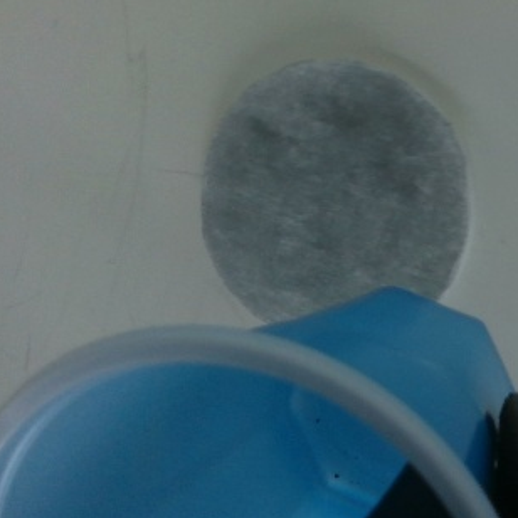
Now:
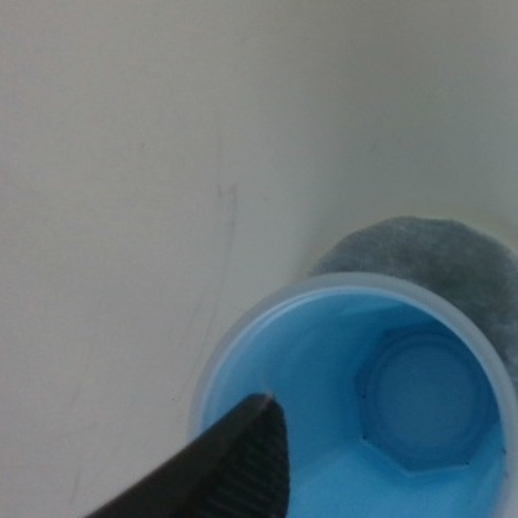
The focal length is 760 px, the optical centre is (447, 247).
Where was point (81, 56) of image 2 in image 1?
out of view
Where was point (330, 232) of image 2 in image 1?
[239, 87]
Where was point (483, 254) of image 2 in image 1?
[383, 89]
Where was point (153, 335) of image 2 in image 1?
[85, 206]
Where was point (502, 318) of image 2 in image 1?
[406, 149]
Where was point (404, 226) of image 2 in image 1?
[307, 70]
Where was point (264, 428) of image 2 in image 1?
on the gripper
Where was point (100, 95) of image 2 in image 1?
out of view
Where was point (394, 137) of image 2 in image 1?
out of view
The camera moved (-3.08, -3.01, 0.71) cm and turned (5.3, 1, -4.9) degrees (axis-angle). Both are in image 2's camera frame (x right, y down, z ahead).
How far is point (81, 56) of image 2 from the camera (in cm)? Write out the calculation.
Same point in image 1: out of view, so can't triangulate
Depth ≈ 26.3 cm
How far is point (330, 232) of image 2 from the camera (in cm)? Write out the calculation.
Same point in image 1: (239, 87)
Lens distortion: small
Corrected for the turn = (239, 87) rotated by (-5.3, -1, 4.9) degrees = (239, 141)
Shift in x = 239 - 330 = -91 px
Pixels from centre = 239 - 447 = -208 px
Depth = (focal length · move right - pixels from centre · move ahead) / shift = (760 · (-3.08) - (-208) · 0.71) / (-91) = (-2340.8 - (-147.68)) / (-91) = -2193.12 / (-91) = 24.1 cm
